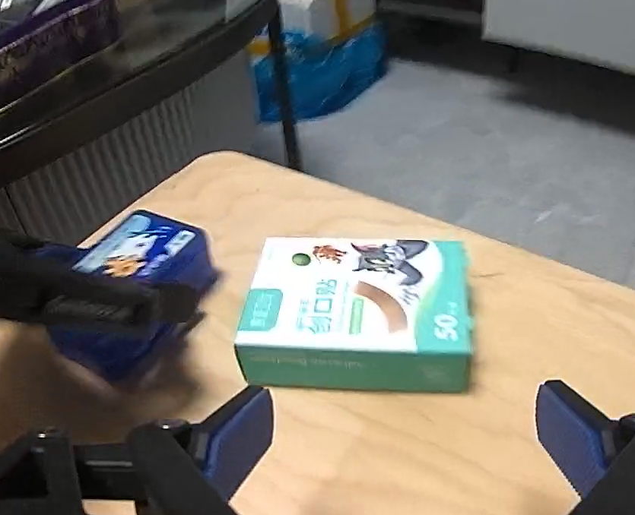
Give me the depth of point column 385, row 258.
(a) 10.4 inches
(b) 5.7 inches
(a)
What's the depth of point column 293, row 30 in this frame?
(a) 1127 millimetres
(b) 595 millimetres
(a)
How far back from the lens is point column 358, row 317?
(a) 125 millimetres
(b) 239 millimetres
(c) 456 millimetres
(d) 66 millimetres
(b)
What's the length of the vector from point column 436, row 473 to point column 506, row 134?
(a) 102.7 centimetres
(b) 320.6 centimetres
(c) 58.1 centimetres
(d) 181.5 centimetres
(a)
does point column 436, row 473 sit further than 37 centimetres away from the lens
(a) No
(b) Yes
(a)
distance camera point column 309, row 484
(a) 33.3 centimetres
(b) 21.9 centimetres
(b)
